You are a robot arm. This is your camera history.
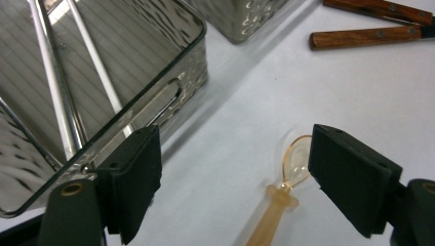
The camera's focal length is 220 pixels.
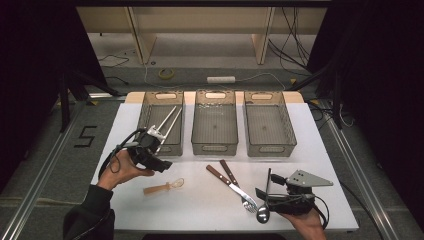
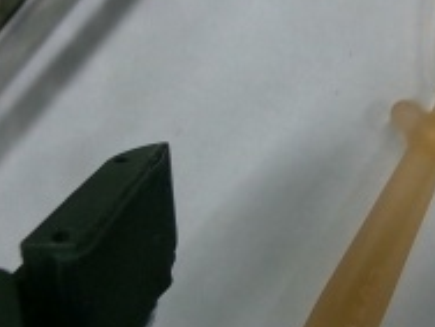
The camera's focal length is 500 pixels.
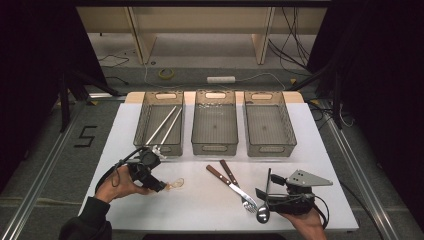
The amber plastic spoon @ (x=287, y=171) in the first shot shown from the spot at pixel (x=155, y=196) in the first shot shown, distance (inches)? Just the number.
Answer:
4
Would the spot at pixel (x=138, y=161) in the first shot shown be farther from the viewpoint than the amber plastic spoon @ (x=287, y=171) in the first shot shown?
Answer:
no
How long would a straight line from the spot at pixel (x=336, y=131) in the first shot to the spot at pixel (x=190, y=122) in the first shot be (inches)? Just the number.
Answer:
5
